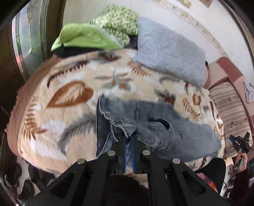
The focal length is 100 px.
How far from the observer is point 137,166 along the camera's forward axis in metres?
0.067

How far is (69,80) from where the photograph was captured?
0.986ft

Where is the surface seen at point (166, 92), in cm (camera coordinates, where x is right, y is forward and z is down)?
(20.7, 47.1, -8.5)

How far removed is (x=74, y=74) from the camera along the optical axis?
328 millimetres

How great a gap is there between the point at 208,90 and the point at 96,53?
114.3 cm

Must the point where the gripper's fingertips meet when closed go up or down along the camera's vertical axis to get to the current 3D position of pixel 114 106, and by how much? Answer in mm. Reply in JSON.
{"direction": "up", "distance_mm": 40}

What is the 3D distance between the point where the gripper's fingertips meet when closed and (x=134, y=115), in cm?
13.4

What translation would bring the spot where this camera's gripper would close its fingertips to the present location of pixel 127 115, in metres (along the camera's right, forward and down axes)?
(0.003, 0.117, -0.018)

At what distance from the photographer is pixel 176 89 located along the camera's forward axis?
53.3 centimetres

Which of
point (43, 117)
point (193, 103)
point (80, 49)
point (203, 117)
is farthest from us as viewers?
point (193, 103)

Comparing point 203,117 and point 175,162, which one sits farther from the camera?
point 203,117

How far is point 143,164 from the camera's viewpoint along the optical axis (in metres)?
0.069

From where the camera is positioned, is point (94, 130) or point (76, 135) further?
point (94, 130)

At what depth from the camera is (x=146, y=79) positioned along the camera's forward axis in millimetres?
466

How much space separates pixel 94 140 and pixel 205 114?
61.7 cm

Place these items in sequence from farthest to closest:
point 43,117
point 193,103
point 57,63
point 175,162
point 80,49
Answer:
point 193,103, point 80,49, point 57,63, point 43,117, point 175,162

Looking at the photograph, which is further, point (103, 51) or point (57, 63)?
point (103, 51)

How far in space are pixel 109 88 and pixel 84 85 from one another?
9.3 centimetres

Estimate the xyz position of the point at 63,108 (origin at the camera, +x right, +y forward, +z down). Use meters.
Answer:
(-0.186, 0.244, -0.001)

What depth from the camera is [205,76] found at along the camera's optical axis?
0.723 metres

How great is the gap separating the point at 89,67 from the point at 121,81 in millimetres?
157

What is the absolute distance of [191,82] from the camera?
636mm

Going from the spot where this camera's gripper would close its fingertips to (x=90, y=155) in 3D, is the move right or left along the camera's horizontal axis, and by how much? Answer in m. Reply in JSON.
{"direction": "left", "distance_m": 0.089}

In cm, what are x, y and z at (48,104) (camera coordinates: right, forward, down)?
(-24.2, 23.0, -1.4)

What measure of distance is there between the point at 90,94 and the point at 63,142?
0.564 ft

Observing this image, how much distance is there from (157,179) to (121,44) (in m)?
0.626

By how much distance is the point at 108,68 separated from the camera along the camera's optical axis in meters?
0.421
